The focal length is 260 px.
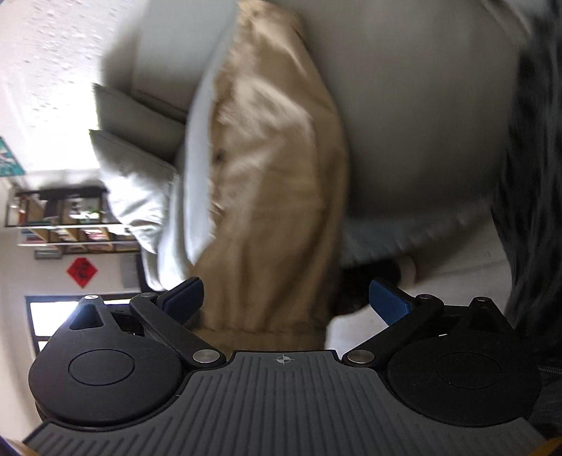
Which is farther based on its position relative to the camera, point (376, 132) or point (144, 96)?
point (144, 96)

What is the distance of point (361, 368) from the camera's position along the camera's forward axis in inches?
2.16

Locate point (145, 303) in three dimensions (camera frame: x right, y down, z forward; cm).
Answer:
(-5.1, 2.8, 8.1)

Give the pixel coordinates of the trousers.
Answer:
[274,168]

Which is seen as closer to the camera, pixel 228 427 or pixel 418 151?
pixel 228 427

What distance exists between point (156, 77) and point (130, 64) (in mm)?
168

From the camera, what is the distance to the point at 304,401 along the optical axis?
45mm

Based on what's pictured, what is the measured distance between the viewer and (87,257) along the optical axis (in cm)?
247.4

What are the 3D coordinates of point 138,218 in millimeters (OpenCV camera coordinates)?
(-787, -40, 1222)

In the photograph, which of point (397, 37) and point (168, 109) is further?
point (168, 109)

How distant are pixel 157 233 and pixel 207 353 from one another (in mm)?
1426

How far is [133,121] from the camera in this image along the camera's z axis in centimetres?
83.5

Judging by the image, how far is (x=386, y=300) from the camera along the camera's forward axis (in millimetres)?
102

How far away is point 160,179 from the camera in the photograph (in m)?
0.941

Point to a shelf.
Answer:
(63, 218)

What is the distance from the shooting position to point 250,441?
3.5cm

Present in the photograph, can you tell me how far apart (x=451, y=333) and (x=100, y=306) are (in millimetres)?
117

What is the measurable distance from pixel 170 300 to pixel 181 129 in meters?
0.982

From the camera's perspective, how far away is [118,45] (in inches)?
24.00
